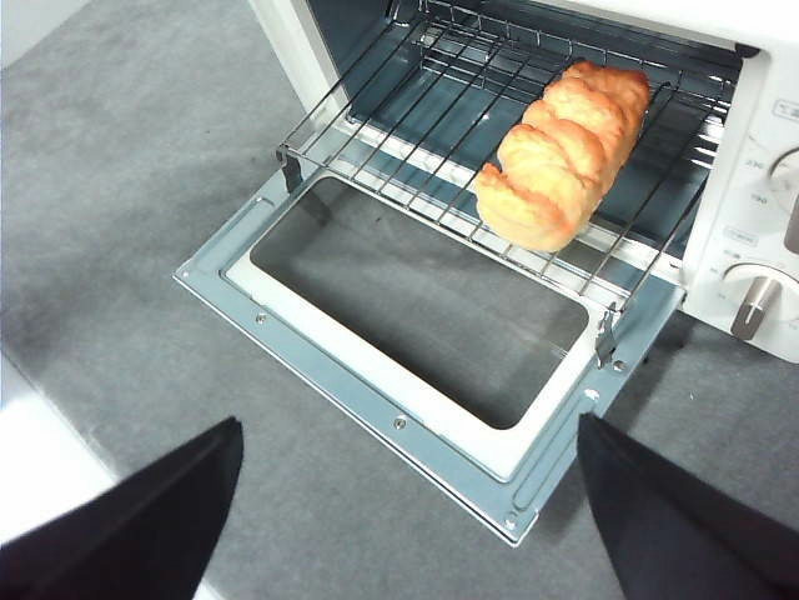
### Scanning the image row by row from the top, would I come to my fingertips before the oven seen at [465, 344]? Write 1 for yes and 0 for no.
0.

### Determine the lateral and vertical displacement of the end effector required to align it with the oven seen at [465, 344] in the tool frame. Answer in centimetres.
It's 3.7 centimetres right and 9.3 centimetres down in the gripper's frame.

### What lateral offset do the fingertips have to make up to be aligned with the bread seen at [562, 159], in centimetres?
My estimate is 7.3 centimetres right.

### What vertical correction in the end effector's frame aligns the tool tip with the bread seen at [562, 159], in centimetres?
The gripper should go 3.6 centimetres up.

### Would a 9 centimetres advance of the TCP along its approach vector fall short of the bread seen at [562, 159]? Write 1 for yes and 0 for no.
1

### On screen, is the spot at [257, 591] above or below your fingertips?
The spot at [257, 591] appears below the fingertips in the camera image.

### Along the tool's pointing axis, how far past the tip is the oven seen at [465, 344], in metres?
Roughly 0.236 metres ahead of the tips.

